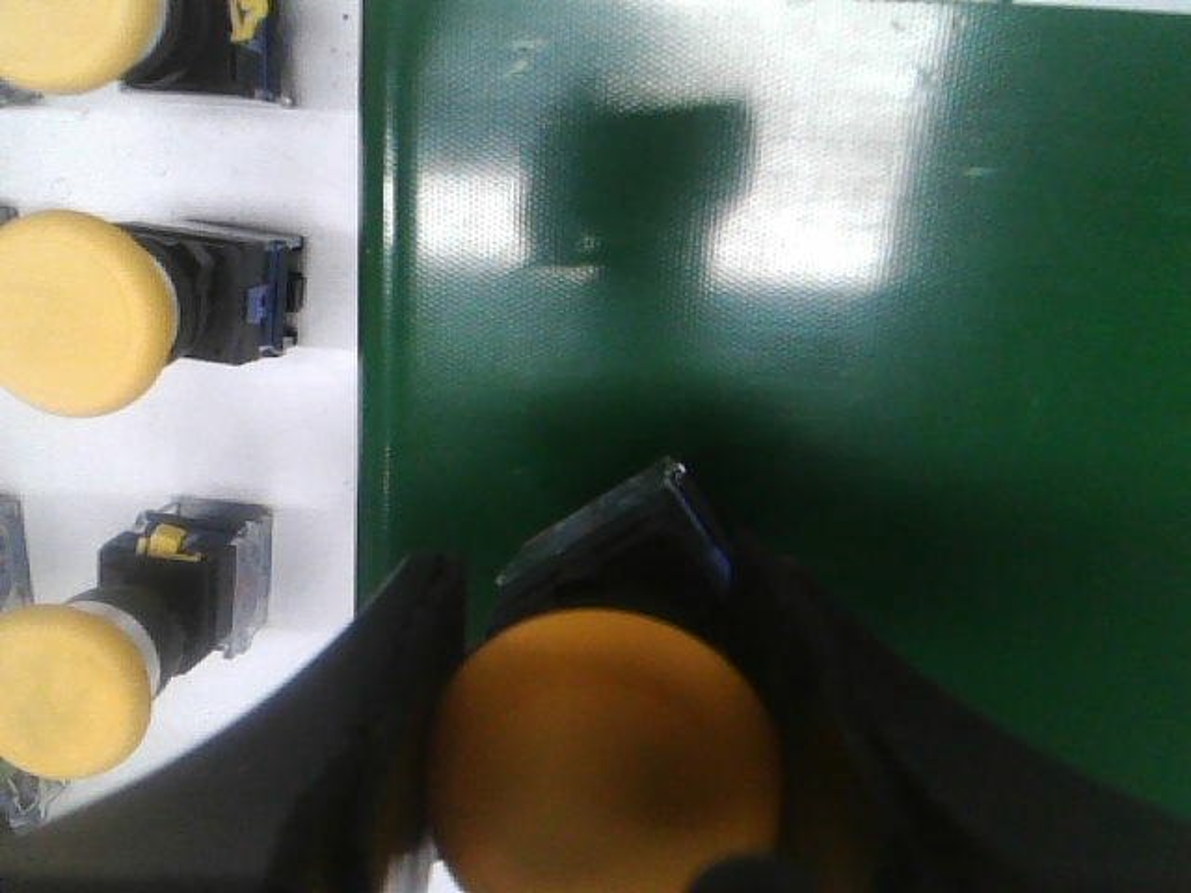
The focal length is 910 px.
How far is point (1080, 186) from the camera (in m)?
0.155
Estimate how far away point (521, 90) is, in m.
0.159
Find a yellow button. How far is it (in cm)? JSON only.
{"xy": [88, 315], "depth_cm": 16.7}
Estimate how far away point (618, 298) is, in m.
0.165
